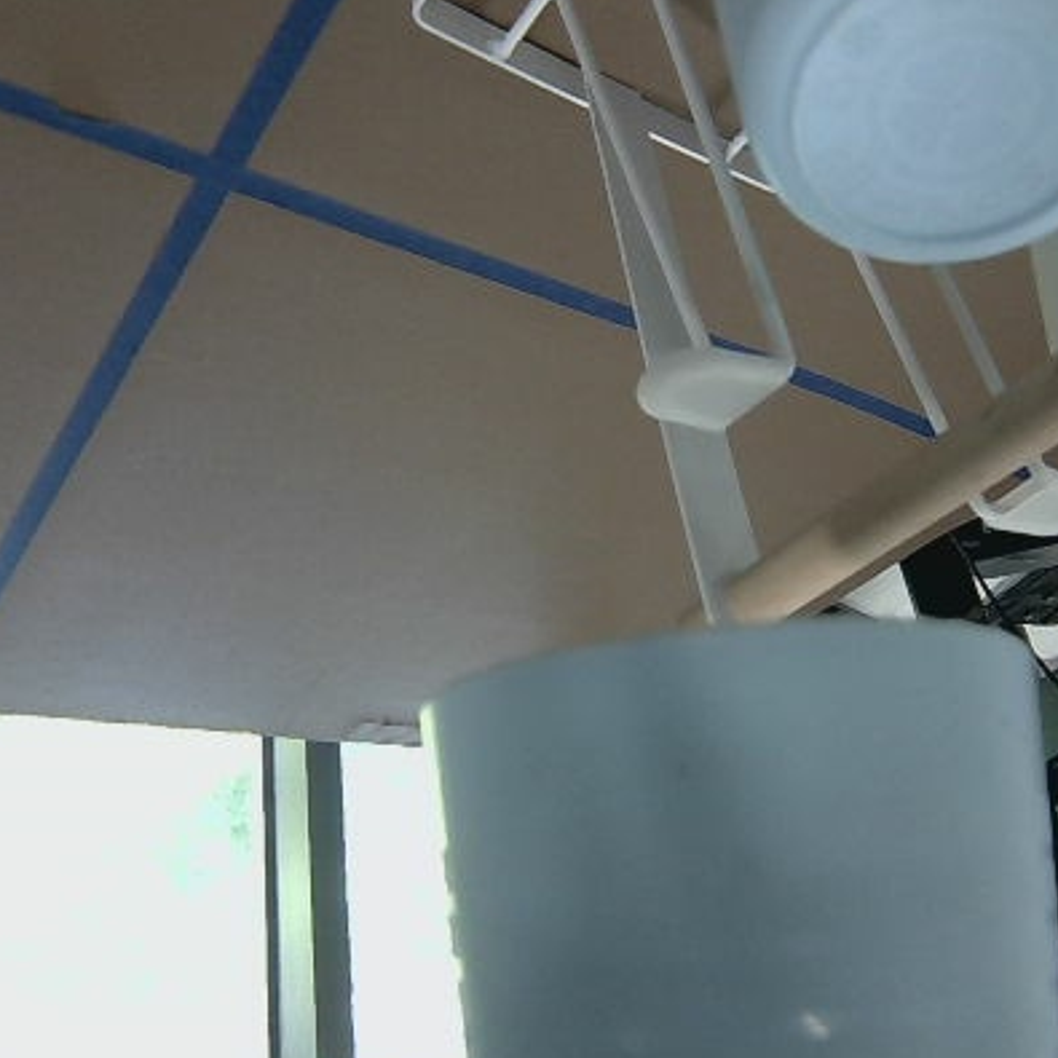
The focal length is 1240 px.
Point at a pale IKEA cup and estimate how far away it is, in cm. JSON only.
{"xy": [743, 906], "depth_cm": 11.2}
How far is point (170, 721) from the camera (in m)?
0.673
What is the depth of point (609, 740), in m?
0.116
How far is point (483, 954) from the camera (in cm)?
12.7
